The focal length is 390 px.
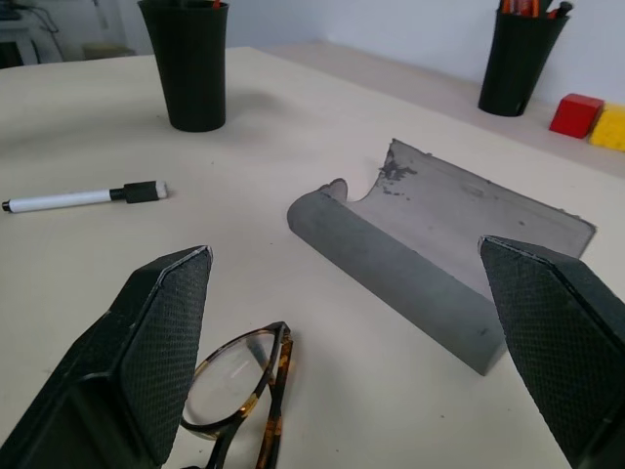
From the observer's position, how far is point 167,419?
2.76 inches

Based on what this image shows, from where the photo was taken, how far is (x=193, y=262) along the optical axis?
8.9 centimetres

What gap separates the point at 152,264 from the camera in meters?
0.078

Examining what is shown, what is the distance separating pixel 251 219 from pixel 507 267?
0.210 metres

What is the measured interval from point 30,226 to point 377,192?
0.251m

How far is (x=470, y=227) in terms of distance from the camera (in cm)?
26.5

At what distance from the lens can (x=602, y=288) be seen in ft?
0.220

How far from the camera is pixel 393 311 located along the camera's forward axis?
21.7 centimetres

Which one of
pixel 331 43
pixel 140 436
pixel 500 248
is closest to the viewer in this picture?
pixel 140 436

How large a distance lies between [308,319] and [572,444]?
0.489ft

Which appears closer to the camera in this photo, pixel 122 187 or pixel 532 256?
pixel 532 256

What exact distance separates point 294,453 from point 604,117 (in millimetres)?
498

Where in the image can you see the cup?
(187, 61)

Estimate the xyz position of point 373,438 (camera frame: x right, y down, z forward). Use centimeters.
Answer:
(2.6, 8.2, 15.6)

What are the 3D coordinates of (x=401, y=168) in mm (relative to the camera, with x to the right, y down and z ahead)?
(71, -52, 296)

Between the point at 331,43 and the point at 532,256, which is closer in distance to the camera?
the point at 532,256

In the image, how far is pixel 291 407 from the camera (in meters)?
0.166

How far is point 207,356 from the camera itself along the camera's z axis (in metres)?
0.184
